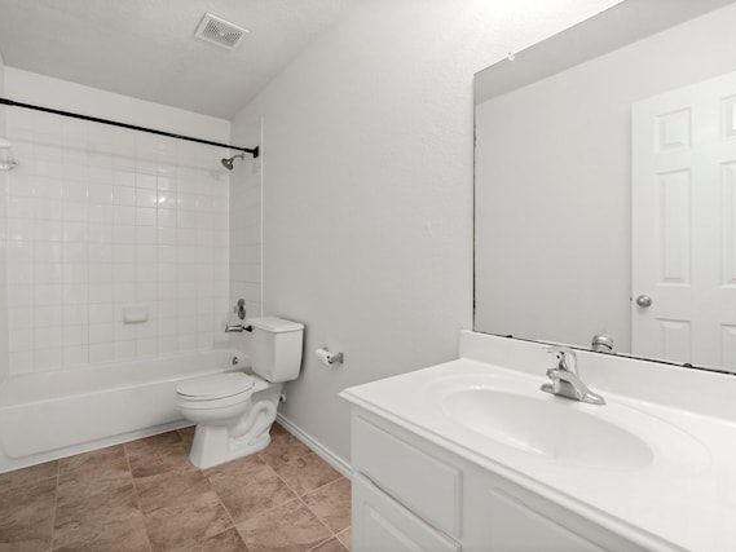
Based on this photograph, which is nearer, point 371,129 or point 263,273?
point 371,129

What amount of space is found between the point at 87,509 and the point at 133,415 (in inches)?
26.5

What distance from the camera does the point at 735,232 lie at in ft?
2.67

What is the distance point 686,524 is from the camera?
470mm

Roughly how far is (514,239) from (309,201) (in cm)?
128

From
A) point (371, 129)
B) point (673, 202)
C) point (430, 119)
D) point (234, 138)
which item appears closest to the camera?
point (673, 202)

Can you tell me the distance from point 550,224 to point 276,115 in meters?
2.02

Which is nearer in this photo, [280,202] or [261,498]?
[261,498]

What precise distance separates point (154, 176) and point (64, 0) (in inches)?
51.4

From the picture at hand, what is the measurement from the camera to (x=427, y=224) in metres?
1.47

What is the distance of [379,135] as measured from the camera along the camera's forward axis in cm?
169

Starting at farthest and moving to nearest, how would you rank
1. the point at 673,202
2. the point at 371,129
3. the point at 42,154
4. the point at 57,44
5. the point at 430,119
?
the point at 42,154, the point at 57,44, the point at 371,129, the point at 430,119, the point at 673,202

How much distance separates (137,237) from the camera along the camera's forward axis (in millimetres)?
2849

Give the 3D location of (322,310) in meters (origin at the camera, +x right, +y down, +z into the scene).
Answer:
(-0.25, 0.19, 2.05)

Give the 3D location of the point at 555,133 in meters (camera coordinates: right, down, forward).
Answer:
(0.56, -0.43, 1.13)

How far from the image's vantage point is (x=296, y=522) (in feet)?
5.08

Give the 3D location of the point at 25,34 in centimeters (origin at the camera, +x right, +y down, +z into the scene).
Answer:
(-189, -133, 200)

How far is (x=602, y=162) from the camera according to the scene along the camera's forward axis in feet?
3.38

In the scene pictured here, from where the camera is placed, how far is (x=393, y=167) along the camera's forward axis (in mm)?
1619

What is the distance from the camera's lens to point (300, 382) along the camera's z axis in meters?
2.26

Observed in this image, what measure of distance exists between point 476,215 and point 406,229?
1.10 feet

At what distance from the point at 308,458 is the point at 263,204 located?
1697 mm

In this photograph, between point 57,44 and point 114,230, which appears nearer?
point 57,44
